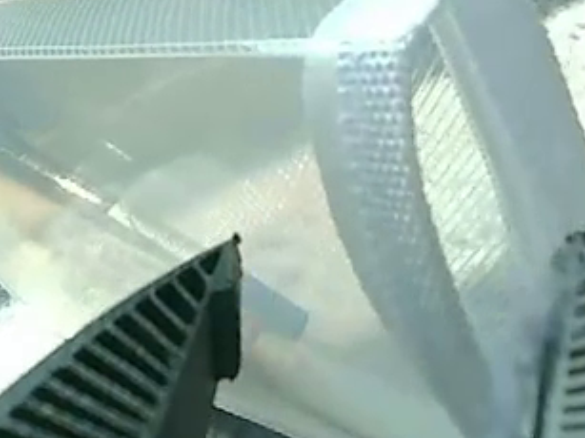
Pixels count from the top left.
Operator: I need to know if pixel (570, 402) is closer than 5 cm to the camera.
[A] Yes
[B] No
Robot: B
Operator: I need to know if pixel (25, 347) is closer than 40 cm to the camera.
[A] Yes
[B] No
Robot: A
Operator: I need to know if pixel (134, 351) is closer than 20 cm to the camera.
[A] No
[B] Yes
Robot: B
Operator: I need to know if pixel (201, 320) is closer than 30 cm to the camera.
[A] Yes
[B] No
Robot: A
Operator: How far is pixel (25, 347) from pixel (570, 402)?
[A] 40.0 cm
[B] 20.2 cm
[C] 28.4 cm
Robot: B
